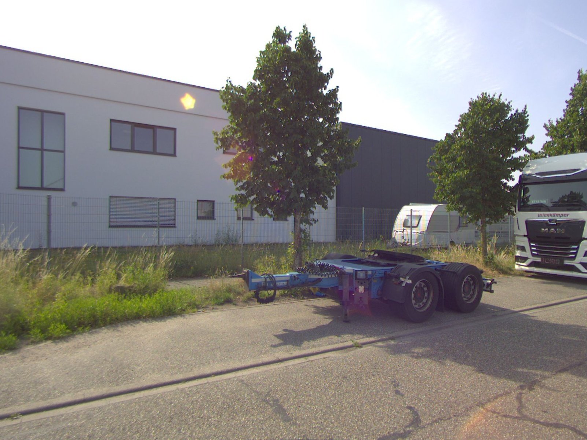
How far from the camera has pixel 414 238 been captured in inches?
720

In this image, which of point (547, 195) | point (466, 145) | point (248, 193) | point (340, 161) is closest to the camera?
point (248, 193)

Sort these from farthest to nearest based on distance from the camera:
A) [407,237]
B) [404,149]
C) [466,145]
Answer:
[404,149] > [407,237] > [466,145]

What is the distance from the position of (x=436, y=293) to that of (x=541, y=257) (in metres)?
6.51

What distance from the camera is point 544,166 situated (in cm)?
1067

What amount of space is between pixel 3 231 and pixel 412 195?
86.8 feet

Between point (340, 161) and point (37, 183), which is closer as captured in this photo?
point (340, 161)

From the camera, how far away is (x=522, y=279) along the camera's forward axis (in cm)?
1003

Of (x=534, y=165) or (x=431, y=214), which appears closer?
(x=534, y=165)

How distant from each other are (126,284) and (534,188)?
11402 mm

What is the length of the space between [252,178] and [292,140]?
124 centimetres

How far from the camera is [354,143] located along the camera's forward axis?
8968 millimetres

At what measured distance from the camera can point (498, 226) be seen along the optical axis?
22.8 metres

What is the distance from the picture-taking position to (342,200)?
26009mm

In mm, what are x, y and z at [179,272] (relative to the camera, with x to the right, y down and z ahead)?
(-3265, 1458, 10474)

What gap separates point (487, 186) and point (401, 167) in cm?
1764

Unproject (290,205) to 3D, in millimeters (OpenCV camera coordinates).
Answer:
(-57, -317, 8045)

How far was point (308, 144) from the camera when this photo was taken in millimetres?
7967

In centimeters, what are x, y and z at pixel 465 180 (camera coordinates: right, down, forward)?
(584, -127, 1204)

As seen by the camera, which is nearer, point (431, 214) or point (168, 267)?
point (168, 267)

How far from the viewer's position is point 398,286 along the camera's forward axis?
5.77 m

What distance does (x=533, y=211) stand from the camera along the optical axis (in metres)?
10.6

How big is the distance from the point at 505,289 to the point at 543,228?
297 centimetres
